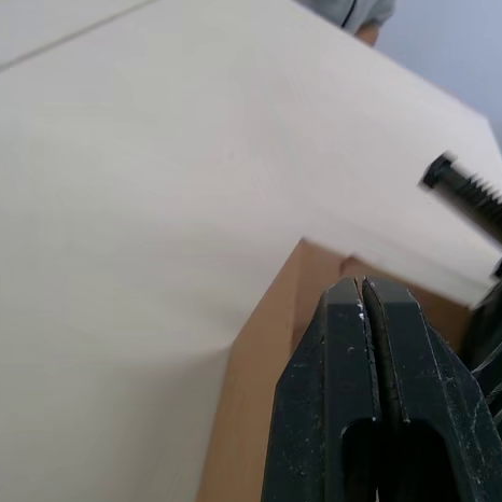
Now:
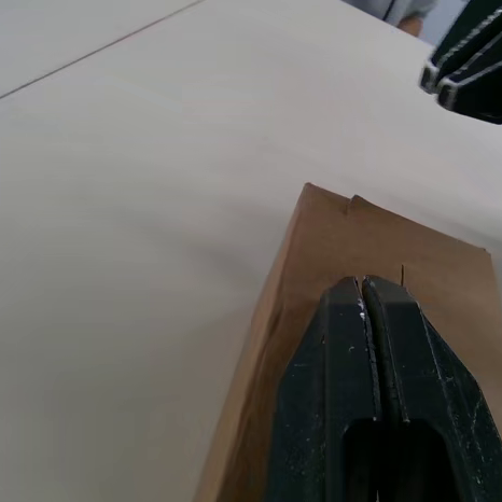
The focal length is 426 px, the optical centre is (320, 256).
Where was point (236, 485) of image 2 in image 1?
on the gripper
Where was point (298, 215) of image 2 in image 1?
[300, 281]
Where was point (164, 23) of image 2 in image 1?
[122, 19]
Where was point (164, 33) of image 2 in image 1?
[123, 32]
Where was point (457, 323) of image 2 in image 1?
hidden
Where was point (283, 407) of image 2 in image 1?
on the gripper
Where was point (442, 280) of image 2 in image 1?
hidden
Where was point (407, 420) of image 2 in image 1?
on the gripper
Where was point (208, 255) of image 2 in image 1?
[183, 296]
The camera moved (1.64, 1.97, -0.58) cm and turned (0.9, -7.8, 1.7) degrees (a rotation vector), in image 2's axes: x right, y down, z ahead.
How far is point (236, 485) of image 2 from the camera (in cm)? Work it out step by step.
Same point in image 1: it moves with the camera, so can't triangulate
Depth: about 6.9 cm
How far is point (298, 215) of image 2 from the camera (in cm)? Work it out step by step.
Same point in image 1: (300, 281)
Lens distortion: small
Corrected for the turn = (300, 281) rotated by (-0.9, 7.8, -1.7) degrees = (359, 288)
Parallax in y = 288 - 215 = 73 px
Pixels from centre = 288 - 256 = 32 px
Depth = (focal length * move down - pixels from centre * move ahead) / parallax = (426 * 1.97 - 32 * (-0.58)) / 73 = (839.22 - (-18.56)) / 73 = 857.78 / 73 = 11.8 cm
